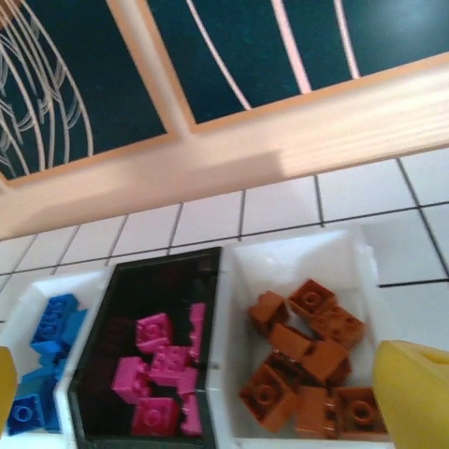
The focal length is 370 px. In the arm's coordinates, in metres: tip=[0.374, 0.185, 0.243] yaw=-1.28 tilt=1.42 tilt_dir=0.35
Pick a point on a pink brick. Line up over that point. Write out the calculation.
Pink brick: at (157, 413)
Spot straight below the gripper: below the image
Error right in the image ~ -0.107 m
Error up in the image ~ 0.105 m
Image right, in the arm's axes = (cos(yaw), sin(yaw)) = (cos(-1.28), sin(-1.28)) = (0.287, -0.958)
Image up, in the arm's axes = (-sin(yaw), cos(yaw)) = (0.958, 0.287)
Move = error right * image right + error up * image up = -0.107 * (0.287, -0.958) + 0.105 * (0.958, 0.287) = (0.070, 0.133) m
Goal = tip + move = (0.374, 0.185) + (0.070, 0.133) = (0.444, 0.318) m
Distance to move = sqrt(0.070**2 + 0.133**2) = 0.150 m
Already lined up (within 0.02 m)? 0.150 >= 0.02, so no
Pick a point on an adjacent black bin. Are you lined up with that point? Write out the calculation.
Adjacent black bin: at (167, 284)
Spot straight below the gripper: below the image
Error right in the image ~ -0.090 m
Error up in the image ~ 0.226 m
Image right, in the arm's axes = (cos(yaw), sin(yaw)) = (cos(-1.28), sin(-1.28)) = (0.287, -0.958)
Image up, in the arm's axes = (-sin(yaw), cos(yaw)) = (0.958, 0.287)
Move = error right * image right + error up * image up = -0.090 * (0.287, -0.958) + 0.226 * (0.958, 0.287) = (0.191, 0.151) m
Goal = tip + move = (0.374, 0.185) + (0.191, 0.151) = (0.565, 0.336) m
Distance to move = sqrt(0.191**2 + 0.151**2) = 0.243 m
Lined up (within 0.02 m)? 0.243 >= 0.02, so no
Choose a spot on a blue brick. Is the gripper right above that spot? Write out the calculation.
Blue brick: at (62, 306)
Spot straight below the gripper: below the image
Error right in the image ~ -0.216 m
Error up in the image ~ 0.233 m
Image right, in the arm's axes = (cos(yaw), sin(yaw)) = (cos(-1.28), sin(-1.28)) = (0.287, -0.958)
Image up, in the arm's axes = (-sin(yaw), cos(yaw)) = (0.958, 0.287)
Move = error right * image right + error up * image up = -0.216 * (0.287, -0.958) + 0.233 * (0.958, 0.287) = (0.161, 0.274) m
Goal = tip + move = (0.374, 0.185) + (0.161, 0.274) = (0.535, 0.459) m
Distance to move = sqrt(0.161**2 + 0.274**2) = 0.318 m
Lined up (within 0.02 m)? 0.318 >= 0.02, so no
